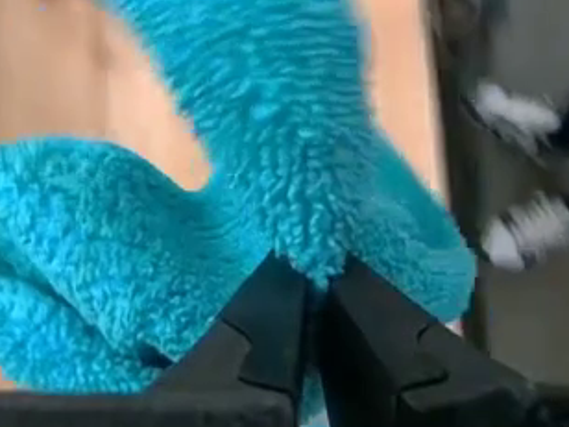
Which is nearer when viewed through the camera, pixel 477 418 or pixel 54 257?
pixel 477 418

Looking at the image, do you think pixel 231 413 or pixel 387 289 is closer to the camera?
pixel 231 413

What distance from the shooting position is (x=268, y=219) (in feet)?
0.35

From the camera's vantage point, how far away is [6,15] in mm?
350

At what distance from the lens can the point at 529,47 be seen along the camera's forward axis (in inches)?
54.01

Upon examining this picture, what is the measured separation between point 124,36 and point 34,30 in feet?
0.18

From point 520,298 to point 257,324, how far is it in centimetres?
134.4

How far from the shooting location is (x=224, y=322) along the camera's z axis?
0.07m

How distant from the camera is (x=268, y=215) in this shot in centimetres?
10.6

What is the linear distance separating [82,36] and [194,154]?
10.2 cm

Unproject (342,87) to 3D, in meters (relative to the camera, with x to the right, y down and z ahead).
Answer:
(0.011, -0.024, 0.111)

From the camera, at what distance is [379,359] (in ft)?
0.22

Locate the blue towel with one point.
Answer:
(217, 230)

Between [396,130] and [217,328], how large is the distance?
0.35 m

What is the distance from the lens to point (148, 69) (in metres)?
0.37

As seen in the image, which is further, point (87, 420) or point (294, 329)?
point (294, 329)

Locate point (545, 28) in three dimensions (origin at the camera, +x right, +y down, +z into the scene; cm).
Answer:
(60.7, -43.1, 138.7)

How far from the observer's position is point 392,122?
409mm
